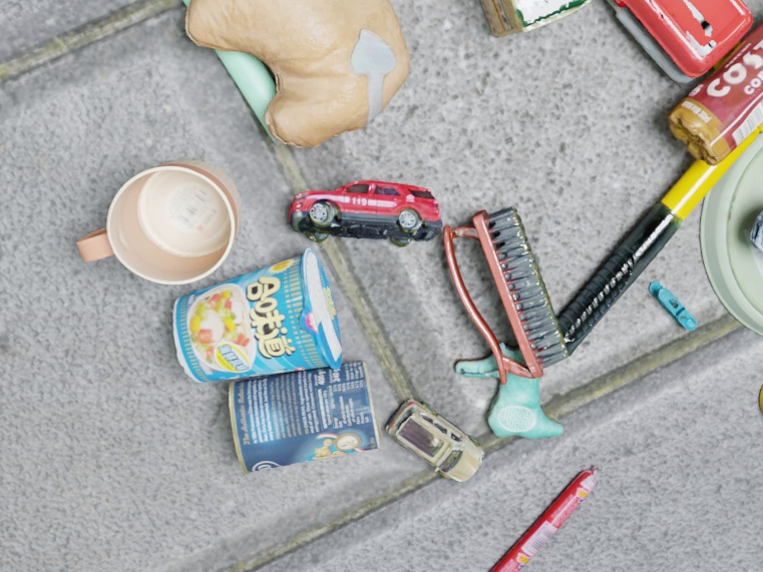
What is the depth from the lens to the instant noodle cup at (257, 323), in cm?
71.8
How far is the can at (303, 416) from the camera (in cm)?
74.6
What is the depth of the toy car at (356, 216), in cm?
73.3
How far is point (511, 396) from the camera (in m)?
0.787
